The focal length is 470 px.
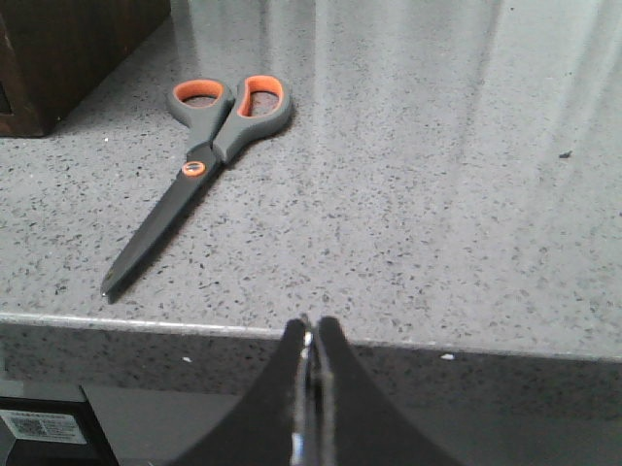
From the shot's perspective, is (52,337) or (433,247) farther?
(433,247)

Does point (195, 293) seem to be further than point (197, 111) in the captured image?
No

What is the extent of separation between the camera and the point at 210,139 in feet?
0.842

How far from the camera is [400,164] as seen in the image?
0.256 metres

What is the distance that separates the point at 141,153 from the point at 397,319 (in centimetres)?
16.8

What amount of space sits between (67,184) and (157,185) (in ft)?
0.143

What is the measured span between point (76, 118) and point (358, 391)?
272 millimetres

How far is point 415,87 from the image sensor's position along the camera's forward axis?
338 millimetres

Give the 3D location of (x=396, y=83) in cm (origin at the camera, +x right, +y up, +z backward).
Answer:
(5.9, 10.1, -34.4)

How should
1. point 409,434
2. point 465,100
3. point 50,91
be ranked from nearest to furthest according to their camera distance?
point 409,434
point 50,91
point 465,100

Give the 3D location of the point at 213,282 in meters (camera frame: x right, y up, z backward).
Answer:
(-0.040, -0.024, -0.187)

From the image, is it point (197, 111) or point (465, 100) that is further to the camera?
point (465, 100)

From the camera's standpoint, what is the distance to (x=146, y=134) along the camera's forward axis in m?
0.277

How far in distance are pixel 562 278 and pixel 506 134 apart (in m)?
0.121

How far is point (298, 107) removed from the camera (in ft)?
1.015

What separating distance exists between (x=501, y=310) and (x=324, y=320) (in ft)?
0.309

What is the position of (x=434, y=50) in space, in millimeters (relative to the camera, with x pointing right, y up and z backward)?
(100, 143, -398)

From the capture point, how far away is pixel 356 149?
0.878ft

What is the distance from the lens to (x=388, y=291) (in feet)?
0.604

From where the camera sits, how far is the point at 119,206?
0.733 feet

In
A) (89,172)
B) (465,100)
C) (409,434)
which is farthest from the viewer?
(465,100)

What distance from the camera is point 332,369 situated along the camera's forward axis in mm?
87

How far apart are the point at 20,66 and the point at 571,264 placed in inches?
10.92
